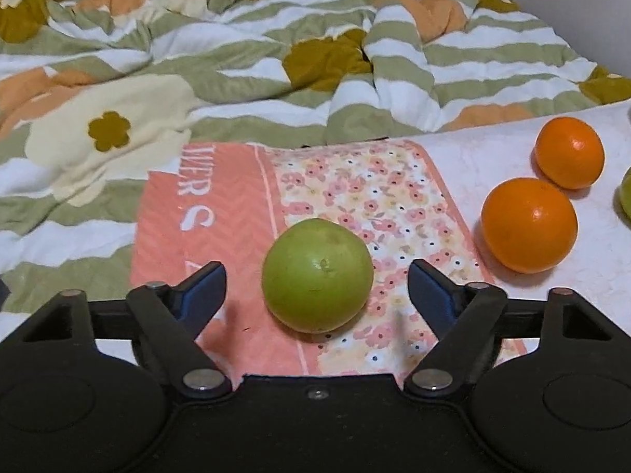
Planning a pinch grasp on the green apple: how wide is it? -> My estimate is 5.1 cm.
